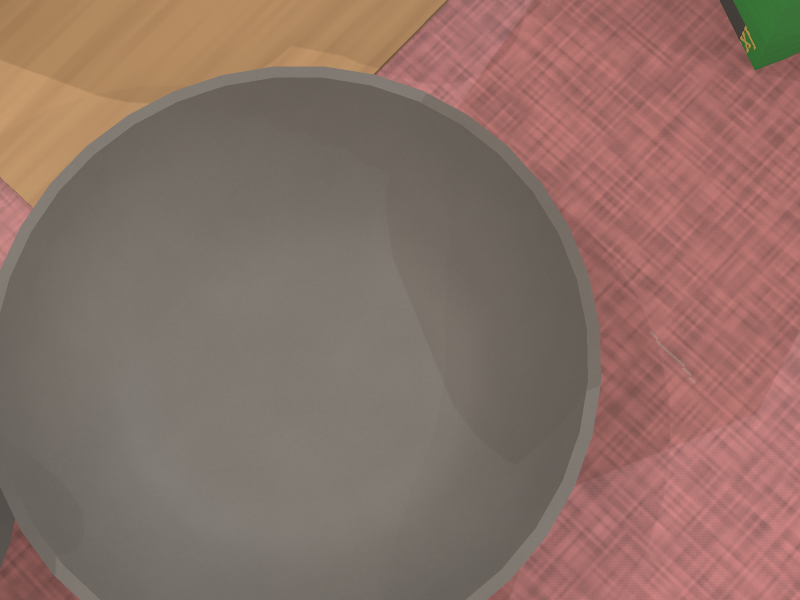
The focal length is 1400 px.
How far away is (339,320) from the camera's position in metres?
0.36

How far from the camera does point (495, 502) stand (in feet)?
1.09

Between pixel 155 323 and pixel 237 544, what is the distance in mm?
61

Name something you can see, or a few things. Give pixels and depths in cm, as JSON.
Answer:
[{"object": "bowl", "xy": [294, 350], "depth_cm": 35.8}]

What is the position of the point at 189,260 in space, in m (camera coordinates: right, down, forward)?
(-0.055, -0.010, 0.363)

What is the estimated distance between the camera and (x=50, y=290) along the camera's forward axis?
34.5 centimetres

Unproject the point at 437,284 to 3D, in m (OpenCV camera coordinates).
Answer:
(0.010, -0.004, 0.359)

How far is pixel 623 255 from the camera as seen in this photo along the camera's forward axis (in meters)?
0.37

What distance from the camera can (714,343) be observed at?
1.180 ft

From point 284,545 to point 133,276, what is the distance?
3.10 inches

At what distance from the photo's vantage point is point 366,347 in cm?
35.7

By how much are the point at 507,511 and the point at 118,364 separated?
0.10 m

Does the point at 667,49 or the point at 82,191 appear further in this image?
the point at 667,49

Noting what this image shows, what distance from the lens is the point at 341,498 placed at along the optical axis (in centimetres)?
34.7

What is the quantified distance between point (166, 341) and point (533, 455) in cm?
9.9

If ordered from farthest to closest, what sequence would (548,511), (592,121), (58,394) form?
1. (592,121)
2. (58,394)
3. (548,511)

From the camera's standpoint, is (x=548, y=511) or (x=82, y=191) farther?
(x=82, y=191)

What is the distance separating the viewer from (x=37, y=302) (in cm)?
34.3
